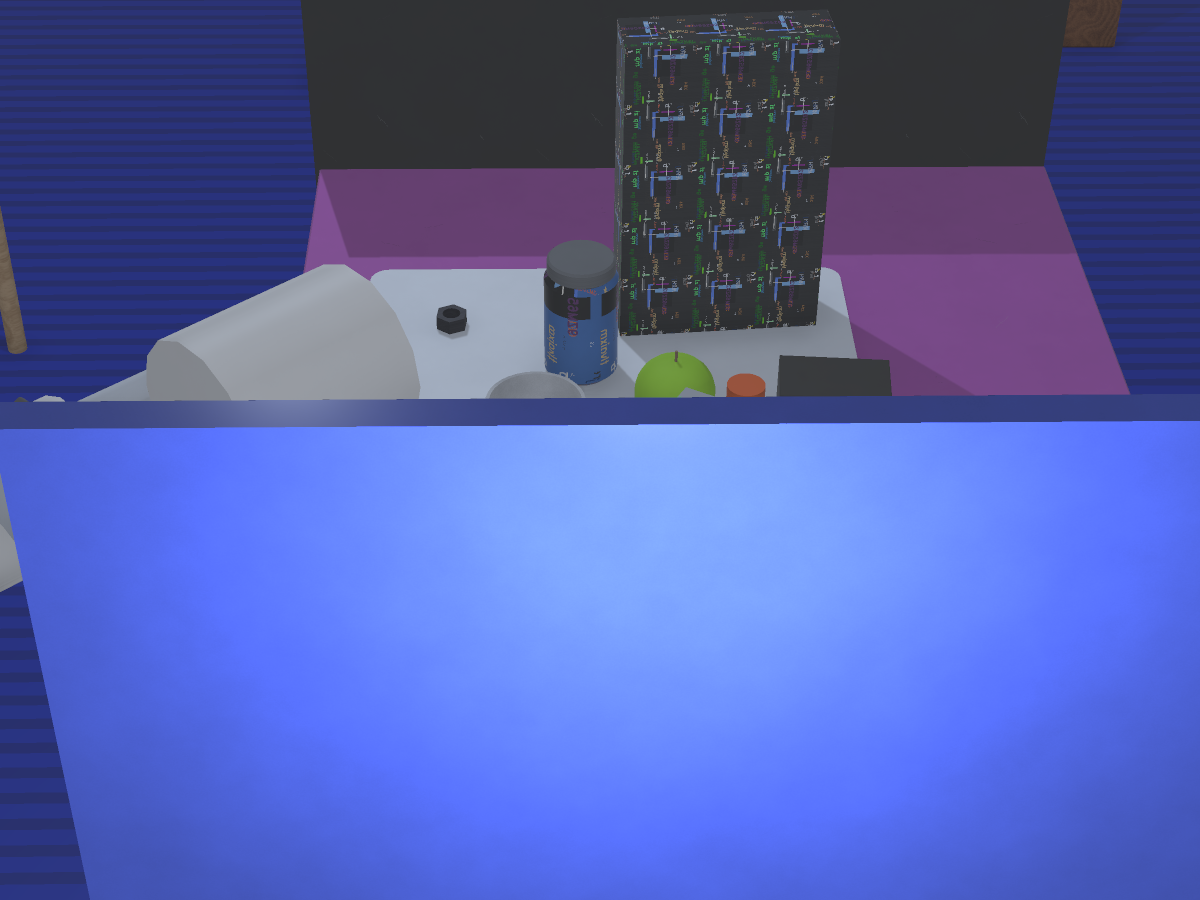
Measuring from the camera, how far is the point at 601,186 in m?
2.131

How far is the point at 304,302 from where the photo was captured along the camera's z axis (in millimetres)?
1125

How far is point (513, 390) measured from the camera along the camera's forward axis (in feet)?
5.713

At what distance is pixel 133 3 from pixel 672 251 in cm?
250.3

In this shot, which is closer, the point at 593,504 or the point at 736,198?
the point at 593,504

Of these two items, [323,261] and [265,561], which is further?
[323,261]

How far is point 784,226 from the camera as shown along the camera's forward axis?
186.2 centimetres

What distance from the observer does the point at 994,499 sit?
950 mm

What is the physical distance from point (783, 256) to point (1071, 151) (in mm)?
1916

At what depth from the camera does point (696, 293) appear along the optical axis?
189.6 centimetres

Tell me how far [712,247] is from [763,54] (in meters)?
0.191

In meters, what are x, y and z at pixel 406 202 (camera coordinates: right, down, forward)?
(-0.193, -0.248, 2.103)

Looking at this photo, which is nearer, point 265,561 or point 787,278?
point 265,561

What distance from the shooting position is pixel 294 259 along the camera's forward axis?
11.000 feet

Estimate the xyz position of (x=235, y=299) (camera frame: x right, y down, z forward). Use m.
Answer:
(-0.565, -0.233, 3.261)

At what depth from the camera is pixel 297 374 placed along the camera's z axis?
109.9 centimetres

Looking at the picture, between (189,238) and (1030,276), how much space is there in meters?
1.768
